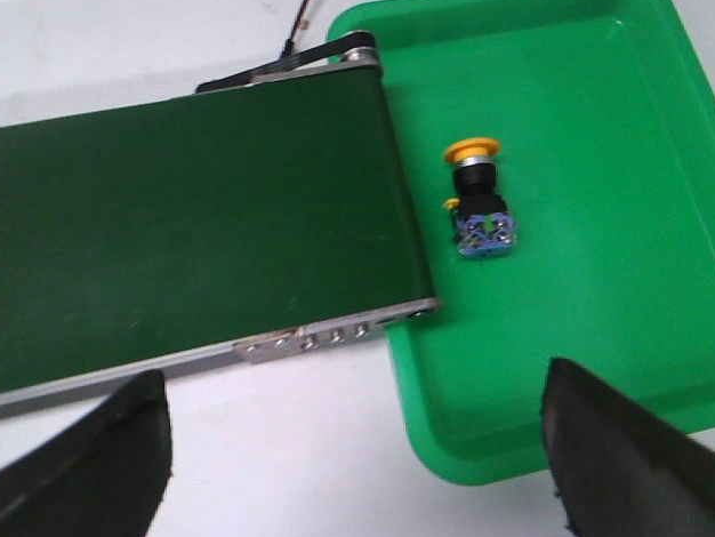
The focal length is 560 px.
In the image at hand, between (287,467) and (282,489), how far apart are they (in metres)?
0.012

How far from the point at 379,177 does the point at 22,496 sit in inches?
10.70

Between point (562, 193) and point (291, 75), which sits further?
point (562, 193)

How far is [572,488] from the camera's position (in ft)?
0.340

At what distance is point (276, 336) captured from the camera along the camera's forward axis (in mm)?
294

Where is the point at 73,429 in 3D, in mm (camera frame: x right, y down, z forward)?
(-43, 24, 86)

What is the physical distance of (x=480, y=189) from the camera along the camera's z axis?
366 millimetres

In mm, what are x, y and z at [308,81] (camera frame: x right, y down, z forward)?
(-29, -113, 339)

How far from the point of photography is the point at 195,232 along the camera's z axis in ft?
1.011

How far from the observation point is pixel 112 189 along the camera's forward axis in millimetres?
312

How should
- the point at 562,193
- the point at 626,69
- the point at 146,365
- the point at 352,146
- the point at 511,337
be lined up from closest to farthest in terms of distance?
the point at 146,365, the point at 352,146, the point at 511,337, the point at 562,193, the point at 626,69

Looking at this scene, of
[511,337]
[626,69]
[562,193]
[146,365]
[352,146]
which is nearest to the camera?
[146,365]

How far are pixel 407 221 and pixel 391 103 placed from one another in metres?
0.134

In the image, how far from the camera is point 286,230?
1.022ft

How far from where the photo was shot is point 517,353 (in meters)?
0.365

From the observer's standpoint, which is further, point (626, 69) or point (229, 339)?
point (626, 69)

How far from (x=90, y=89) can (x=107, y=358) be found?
0.711 ft

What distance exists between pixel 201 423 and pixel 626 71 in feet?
1.304

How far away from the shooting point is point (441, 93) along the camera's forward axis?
41.9 cm

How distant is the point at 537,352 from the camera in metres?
0.365

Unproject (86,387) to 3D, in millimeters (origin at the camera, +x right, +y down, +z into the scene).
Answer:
(-141, 62, 295)

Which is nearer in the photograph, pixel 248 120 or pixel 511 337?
pixel 248 120

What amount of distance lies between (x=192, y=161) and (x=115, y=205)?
48mm
